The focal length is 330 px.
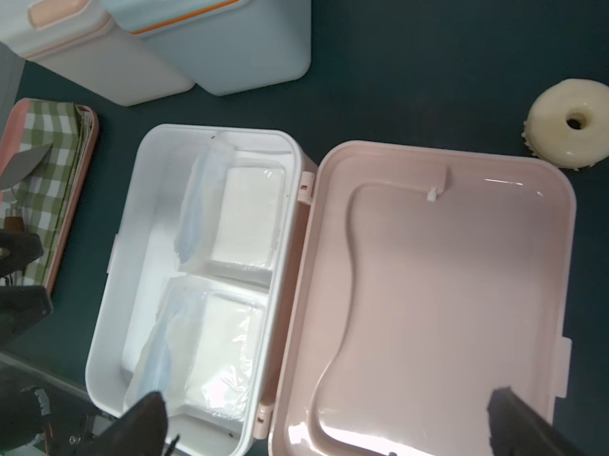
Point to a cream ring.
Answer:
[575, 125]

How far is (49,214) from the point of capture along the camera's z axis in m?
0.520

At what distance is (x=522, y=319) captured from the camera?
19.6 cm

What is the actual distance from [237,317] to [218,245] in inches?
2.28

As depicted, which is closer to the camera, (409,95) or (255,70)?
(409,95)

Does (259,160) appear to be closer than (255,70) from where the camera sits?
Yes

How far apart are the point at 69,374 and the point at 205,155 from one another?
0.390 metres

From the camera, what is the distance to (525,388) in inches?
7.50

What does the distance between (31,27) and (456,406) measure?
49.9 cm

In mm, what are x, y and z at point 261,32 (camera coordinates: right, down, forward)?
(-41, -179, 322)

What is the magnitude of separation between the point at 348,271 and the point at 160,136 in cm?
19.9

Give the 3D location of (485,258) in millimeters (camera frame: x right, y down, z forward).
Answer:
(119, 18, 208)

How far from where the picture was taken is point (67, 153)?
1.734ft

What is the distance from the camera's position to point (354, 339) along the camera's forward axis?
0.227m

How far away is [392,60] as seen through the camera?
1.155 ft

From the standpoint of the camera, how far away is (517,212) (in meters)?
0.204

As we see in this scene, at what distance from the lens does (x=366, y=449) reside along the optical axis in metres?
0.212
